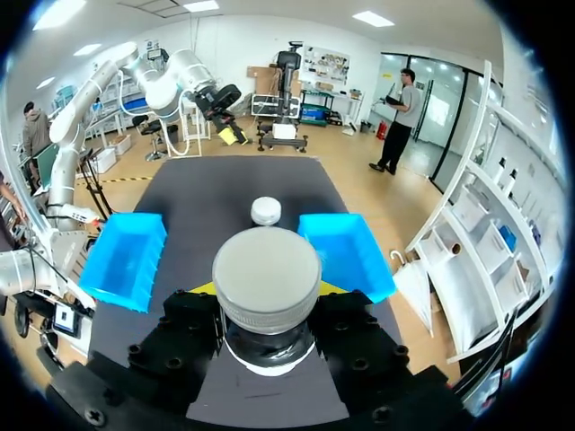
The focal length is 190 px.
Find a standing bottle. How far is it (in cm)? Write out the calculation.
Location: (266, 210)
Opposite edges: (251, 211), (281, 211)
Size in the image = 281 - 251 = 30 px
Real size ~ 4.1 cm
Depth = focal length * real size / size in the image = 190 * 4.1 / 30 = 26.0 cm
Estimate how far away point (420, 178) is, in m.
2.53
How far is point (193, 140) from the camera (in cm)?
266.8
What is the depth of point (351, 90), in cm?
368.1
